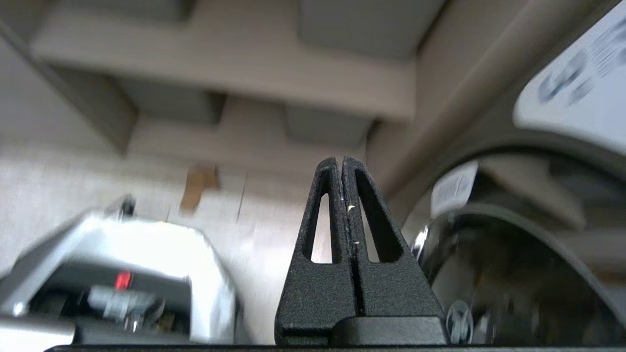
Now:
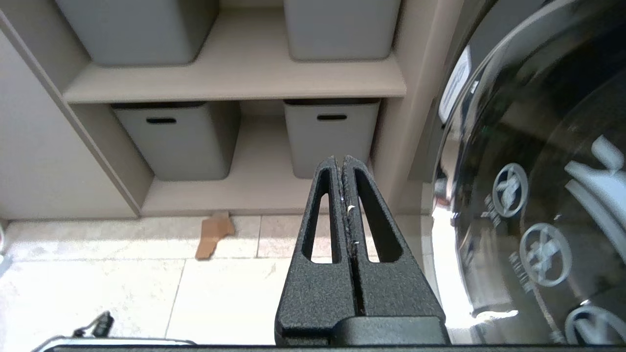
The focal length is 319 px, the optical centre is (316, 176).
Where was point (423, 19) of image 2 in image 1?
[452, 64]
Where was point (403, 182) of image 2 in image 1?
[389, 183]
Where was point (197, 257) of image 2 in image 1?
[182, 207]
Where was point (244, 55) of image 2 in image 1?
[245, 20]
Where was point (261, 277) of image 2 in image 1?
[240, 236]
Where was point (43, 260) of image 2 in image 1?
[29, 185]
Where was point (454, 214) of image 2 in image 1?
hidden
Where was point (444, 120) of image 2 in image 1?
[433, 206]
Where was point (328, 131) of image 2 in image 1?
[327, 112]
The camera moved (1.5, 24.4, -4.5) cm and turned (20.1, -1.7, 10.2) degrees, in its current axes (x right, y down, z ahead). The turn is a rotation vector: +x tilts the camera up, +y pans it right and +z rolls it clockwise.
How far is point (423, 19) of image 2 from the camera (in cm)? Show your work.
In image 1: (452, 64)
Lens distortion: small
Without the rotation = (452, 64) rotated by (-20.1, 1.7, -10.2) degrees = (442, 158)
Parallax in y = 158 - 19 = 139 px
Pixels from centre = 158 - 176 = -18 px
Depth = (focal length * move down - pixels from centre * move ahead) / parallax = (319 * 24.4 - (-18) * (-4.5)) / 139 = (7783.6 - 81) / 139 = 7702.6 / 139 = 55.4 cm
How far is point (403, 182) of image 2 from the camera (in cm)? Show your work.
In image 1: (389, 183)
Lens distortion: small
Without the rotation = (389, 183) rotated by (-20.1, 1.7, -10.2) degrees = (415, 285)
Parallax in y = 285 - 182 = 103 px
Pixels from centre = 285 - 176 = 109 px
Depth = (focal length * move down - pixels from centre * move ahead) / parallax = (319 * 24.4 - 109 * (-4.5)) / 103 = (7783.6 - (-490.5)) / 103 = 8274.1 / 103 = 80.3 cm
